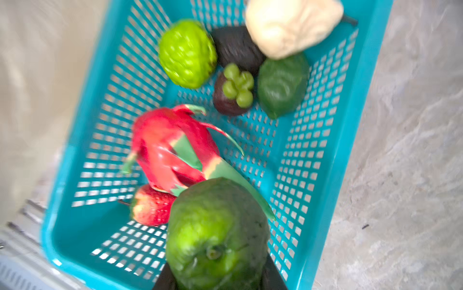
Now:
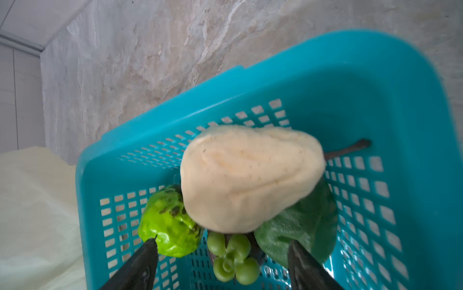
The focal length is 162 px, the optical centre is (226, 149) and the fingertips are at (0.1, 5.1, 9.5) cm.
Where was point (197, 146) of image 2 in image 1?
out of view
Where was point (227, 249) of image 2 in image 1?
[241, 77]
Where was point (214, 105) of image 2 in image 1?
out of view
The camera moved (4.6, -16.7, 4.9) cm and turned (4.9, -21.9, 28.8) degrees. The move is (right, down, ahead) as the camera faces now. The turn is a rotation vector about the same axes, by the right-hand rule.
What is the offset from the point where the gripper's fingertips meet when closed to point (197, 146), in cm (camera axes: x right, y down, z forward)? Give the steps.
Match in image 1: out of view, so can't triangulate
Depth by eye ≈ 9.7 cm
Right of the camera = (x - centre x) × depth / focal length = (197 - 226) × 9.7 / 162 = -1.7 cm
Down from the camera = (y - centre y) × depth / focal length = (146 - 149) × 9.7 / 162 = -0.2 cm
Offset = (right, down, depth) - fingertips = (-1.7, -0.2, 9.7) - (0.1, 5.1, 9.5) = (-1.8, -5.3, 0.2) cm
Between the fingers? no
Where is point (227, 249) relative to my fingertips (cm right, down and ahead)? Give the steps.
Match in image 1: (241, 77)
Lens distortion: small
Without the rotation = (241, 77) rotated by (-4.9, 21.9, -28.8) degrees = (268, 75)
Disparity in y = 75 - 249 = -174 px
Pixels from centre = 75 - 149 = -74 px
Depth = (focal length × move down - pixels from centre × move ahead) / disparity = (162 × (-16.7) - (-74) × 4.9) / (-174) = (-2705.4 - (-362.6)) / (-174) = -2342.8 / (-174) = 13.5 cm
Right of the camera ≈ 0.1 cm
Down from the camera ≈ 7.7 cm
Offset = (right, down, depth) - fingertips = (0.1, 7.7, 13.5) - (0.1, 5.1, 9.5) = (0.0, 2.6, 4.0) cm
Between the fingers? no
